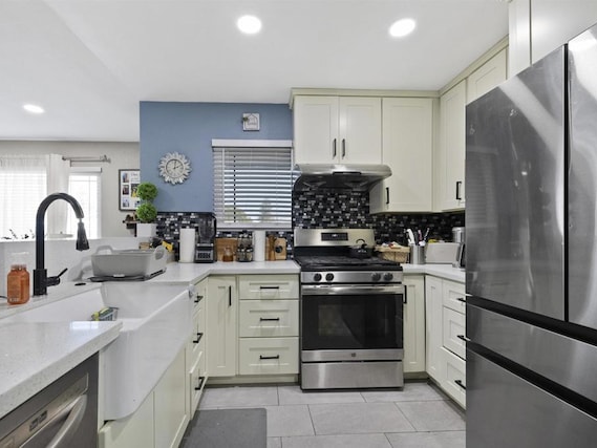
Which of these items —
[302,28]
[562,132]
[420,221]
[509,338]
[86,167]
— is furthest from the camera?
[86,167]

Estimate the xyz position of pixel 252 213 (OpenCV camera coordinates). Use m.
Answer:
(-0.44, -0.10, 3.00)

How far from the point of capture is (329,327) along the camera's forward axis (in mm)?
2341

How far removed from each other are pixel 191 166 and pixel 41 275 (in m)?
1.87

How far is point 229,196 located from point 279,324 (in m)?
1.28

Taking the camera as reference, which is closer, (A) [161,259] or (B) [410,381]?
(A) [161,259]

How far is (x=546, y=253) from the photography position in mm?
1028

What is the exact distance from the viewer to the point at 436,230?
3104 millimetres

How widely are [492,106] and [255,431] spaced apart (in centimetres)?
202

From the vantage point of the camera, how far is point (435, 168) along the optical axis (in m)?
2.86

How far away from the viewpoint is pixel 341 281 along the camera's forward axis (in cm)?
234

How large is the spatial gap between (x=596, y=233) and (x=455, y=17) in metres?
1.59

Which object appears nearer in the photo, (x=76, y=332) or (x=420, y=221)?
(x=76, y=332)

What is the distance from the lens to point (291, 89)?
8.96 ft

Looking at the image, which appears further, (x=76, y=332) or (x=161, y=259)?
(x=161, y=259)

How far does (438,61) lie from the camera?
2371mm

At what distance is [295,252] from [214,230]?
76cm

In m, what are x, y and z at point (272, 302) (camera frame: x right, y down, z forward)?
(-0.20, 0.58, 2.37)

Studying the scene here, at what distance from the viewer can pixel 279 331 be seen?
7.78 ft

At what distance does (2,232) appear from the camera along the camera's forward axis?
4.50 meters

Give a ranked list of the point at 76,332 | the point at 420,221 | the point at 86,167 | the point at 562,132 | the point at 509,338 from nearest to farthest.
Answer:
the point at 76,332 < the point at 562,132 < the point at 509,338 < the point at 420,221 < the point at 86,167

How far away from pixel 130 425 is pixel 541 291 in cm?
131

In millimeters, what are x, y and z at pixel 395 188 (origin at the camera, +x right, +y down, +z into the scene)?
(831, -308, 2819)
